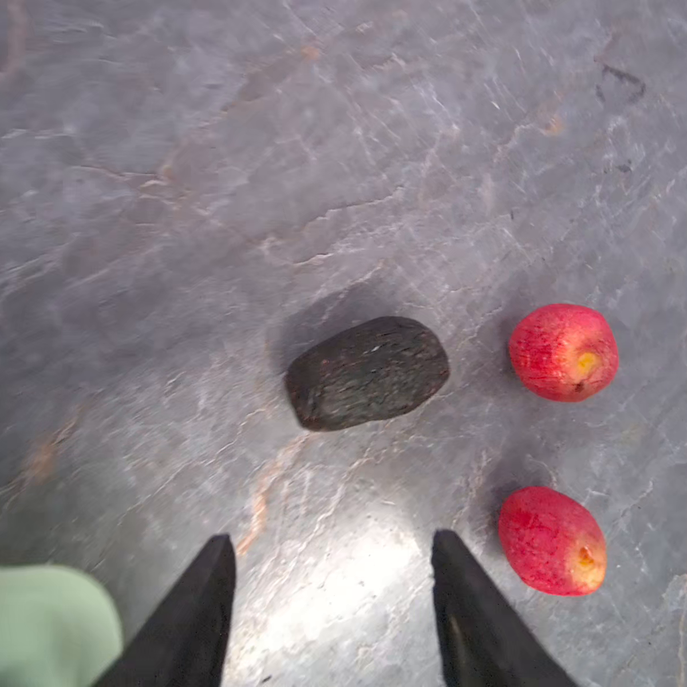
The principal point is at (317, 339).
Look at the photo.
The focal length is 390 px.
Taking the point where the gripper's fingers meet when closed as the origin, give the x, y, z location of the red apple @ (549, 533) in millimeters along the camera axes, x right, y down, z forward.
Answer:
(121, 46, 112)
